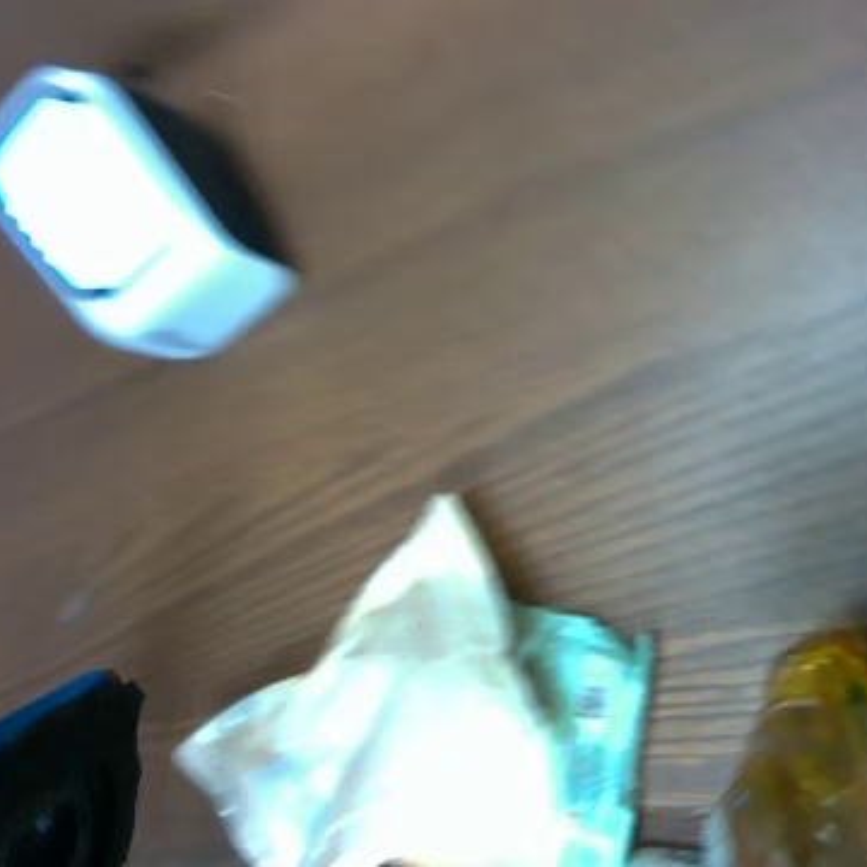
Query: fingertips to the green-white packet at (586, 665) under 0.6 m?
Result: yes
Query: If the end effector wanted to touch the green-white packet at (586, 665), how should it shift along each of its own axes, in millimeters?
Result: Shift 14 mm to the right, 159 mm down and 190 mm forward.
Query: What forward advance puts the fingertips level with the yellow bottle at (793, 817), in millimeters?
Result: Close to 82 mm.
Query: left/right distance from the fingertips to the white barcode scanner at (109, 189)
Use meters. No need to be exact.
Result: Approximately 0.21 m to the left.
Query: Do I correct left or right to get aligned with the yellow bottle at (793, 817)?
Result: Right, as far as I can tell.
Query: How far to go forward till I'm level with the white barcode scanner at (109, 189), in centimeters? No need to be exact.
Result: Approx. 30 cm.
